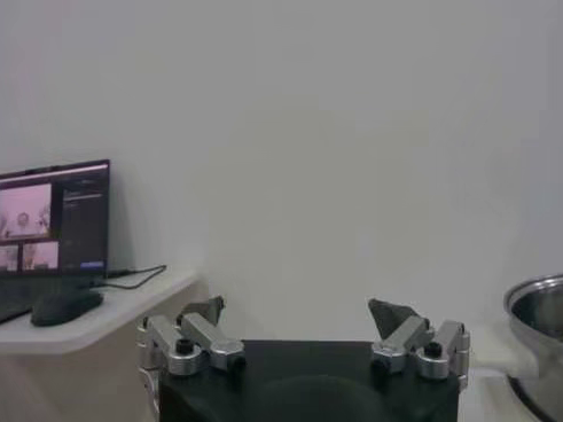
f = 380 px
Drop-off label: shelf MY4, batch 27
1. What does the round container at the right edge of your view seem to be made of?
Shiny metal
2. Estimate how far from the lens the black mouse @ (64, 305) is. Round it.
About 52 centimeters
3. So how far away from us is the laptop @ (44, 217) in this picture? Round it.
About 83 centimeters
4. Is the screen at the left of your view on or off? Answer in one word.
On
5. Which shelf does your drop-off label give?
The label gives shelf MY4.
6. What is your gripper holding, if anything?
Nothing
